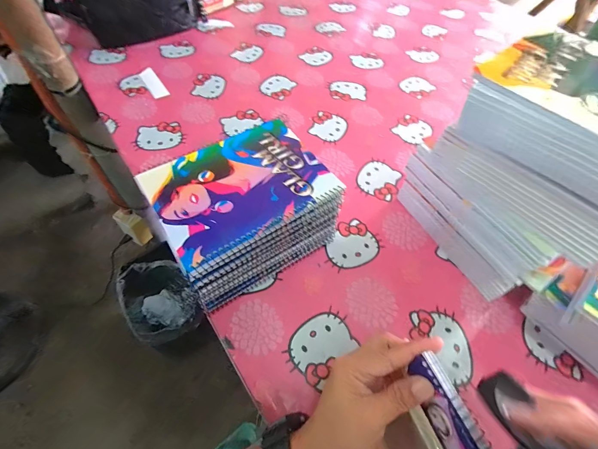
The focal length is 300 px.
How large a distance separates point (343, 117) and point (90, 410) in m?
1.29

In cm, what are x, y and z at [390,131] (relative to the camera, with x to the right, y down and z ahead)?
(17.9, -18.1, 58.8)

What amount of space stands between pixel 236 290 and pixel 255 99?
423 mm

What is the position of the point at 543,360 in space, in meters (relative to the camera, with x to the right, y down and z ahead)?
(0.298, 0.165, 0.367)

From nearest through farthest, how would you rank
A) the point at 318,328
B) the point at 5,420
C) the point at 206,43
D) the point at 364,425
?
the point at 364,425 → the point at 318,328 → the point at 206,43 → the point at 5,420

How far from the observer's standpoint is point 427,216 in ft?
1.48

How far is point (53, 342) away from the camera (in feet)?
3.98

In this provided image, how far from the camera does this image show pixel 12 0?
19.06 inches

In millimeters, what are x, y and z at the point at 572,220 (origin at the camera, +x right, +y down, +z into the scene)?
(268, -4, 295)

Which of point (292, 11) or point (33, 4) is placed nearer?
point (33, 4)

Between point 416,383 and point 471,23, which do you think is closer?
point 416,383

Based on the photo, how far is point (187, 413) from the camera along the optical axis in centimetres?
108.9

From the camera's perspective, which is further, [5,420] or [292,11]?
[5,420]

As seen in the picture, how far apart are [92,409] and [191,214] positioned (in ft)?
3.86

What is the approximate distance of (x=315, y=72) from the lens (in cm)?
70.4

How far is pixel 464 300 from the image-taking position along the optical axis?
40.3 cm

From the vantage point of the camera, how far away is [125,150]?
20.89 inches

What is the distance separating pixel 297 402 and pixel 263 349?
0.07 m

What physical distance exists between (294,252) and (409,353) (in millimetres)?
200

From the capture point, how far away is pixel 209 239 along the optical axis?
0.31 m

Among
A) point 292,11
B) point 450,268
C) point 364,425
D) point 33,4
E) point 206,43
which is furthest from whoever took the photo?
point 292,11

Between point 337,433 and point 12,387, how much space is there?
135.3 centimetres

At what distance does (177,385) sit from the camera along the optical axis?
3.689 feet
